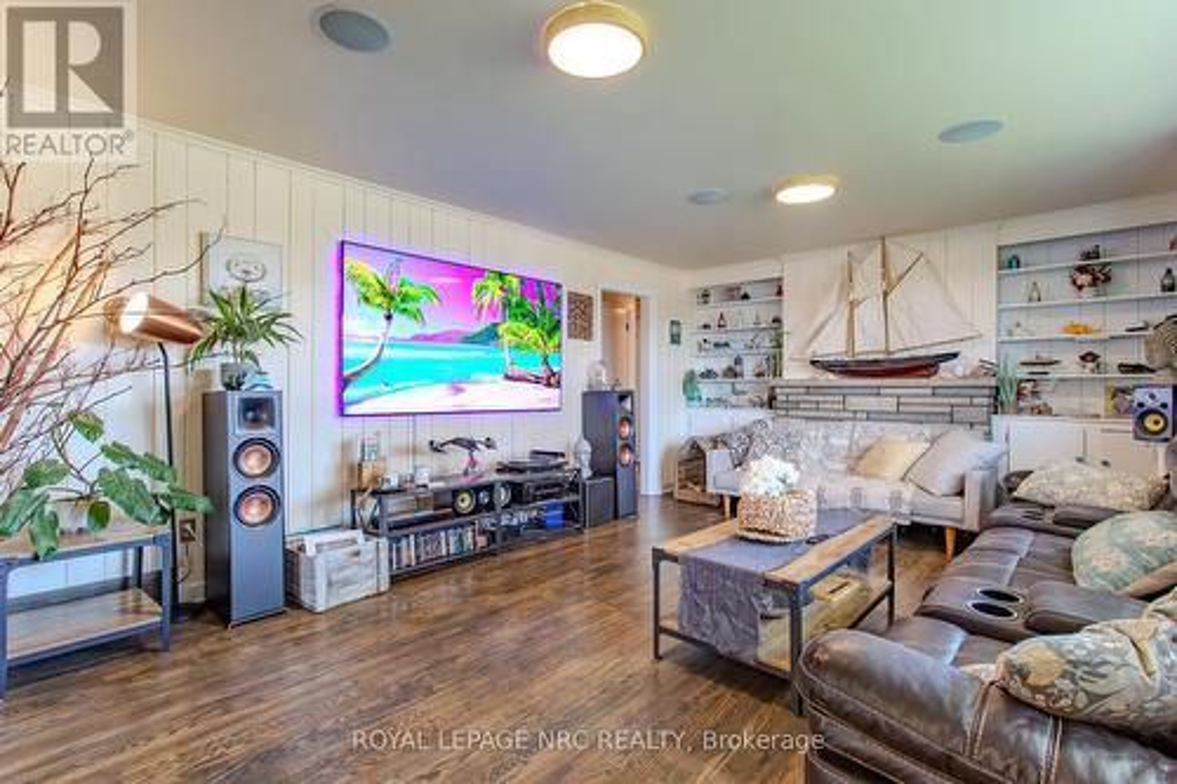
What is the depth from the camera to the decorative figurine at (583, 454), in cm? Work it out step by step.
Edge pixels: (581, 435), (582, 478)
Actual size parallel to the image plane ~ 36.8 cm
Apparent size = sqrt((582 - 581)**2 + (478 - 435)**2) = 43 px
Focal length ~ 560 px
Depth = focal length * actual size / apparent size = 560 * 36.8 / 43 = 479.3 cm
